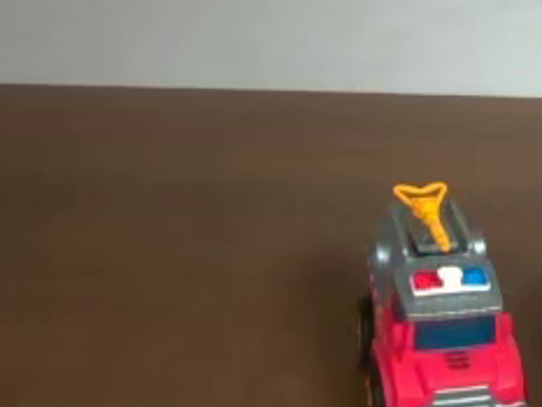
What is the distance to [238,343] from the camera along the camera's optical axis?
36.9 centimetres

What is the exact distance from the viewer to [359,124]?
56.9 cm

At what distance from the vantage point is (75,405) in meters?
0.343

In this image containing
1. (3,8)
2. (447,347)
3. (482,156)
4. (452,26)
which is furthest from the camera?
(3,8)

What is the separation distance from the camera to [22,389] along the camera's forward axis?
1.164 ft

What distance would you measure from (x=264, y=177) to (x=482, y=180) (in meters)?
0.144

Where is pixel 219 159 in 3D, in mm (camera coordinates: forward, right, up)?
(535, -33, 31)

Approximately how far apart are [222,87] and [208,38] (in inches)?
1.67

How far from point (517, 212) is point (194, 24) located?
0.314 metres

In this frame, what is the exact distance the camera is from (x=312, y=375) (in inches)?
13.57

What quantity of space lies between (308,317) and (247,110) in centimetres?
26.1

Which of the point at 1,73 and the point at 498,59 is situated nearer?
the point at 498,59

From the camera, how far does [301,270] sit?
1.363 feet

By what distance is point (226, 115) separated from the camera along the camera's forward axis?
59.7 cm

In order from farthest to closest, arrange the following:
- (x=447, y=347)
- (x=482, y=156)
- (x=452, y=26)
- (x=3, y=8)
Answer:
1. (x=3, y=8)
2. (x=452, y=26)
3. (x=482, y=156)
4. (x=447, y=347)

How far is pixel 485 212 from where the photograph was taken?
44.9 centimetres

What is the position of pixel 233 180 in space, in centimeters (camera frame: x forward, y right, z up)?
(50.7, -2.2, 1.6)

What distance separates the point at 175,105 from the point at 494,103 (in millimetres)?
255

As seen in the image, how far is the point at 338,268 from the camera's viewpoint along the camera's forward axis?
0.412 metres

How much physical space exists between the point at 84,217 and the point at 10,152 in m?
0.122

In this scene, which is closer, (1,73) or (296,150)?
(296,150)

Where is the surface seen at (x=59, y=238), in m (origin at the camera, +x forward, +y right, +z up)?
(0.461, -0.120, -0.020)
